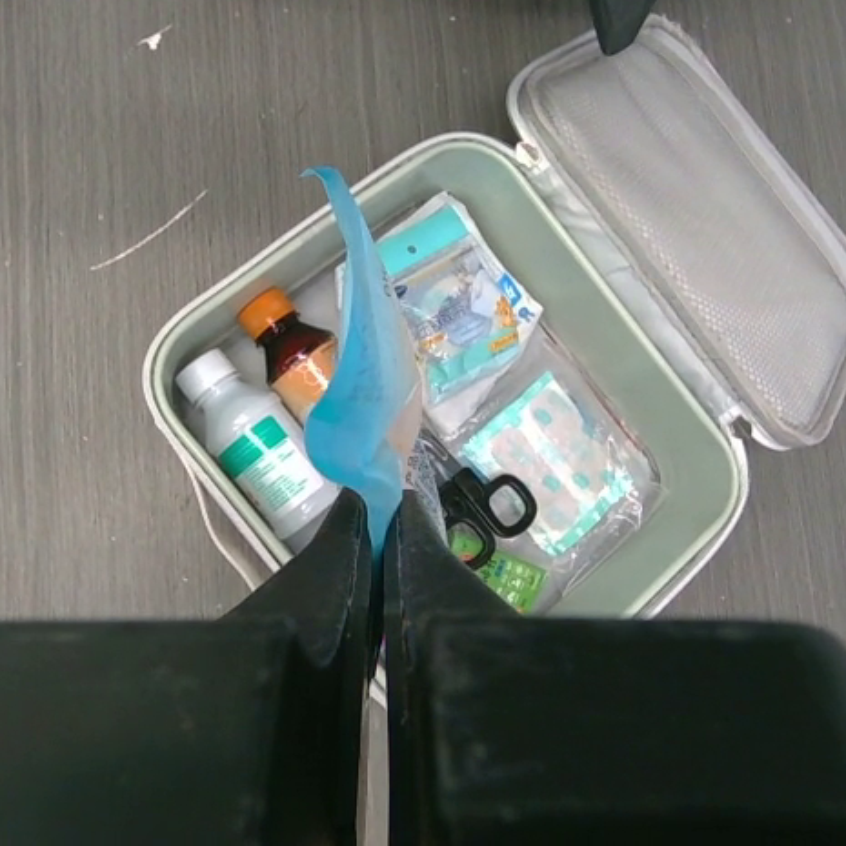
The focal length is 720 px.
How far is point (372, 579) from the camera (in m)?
0.099
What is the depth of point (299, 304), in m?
0.416
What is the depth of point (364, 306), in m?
0.126
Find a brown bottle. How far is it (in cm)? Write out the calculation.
Pixel: (301, 350)
Endpoints: (268, 368), (318, 329)
Size in the image = √((318 − 268)² + (368 − 329)²) = 63 px
Actual size ≈ 3.3 cm
Depth = focal length × actual size / size in the image = 720 × 3.3 / 63 = 37.7 cm
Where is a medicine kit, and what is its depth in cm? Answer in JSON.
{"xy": [677, 322], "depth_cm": 36.4}
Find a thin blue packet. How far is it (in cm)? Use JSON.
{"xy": [361, 428], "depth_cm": 12.2}
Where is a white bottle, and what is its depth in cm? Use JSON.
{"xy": [251, 435], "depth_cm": 35.3}
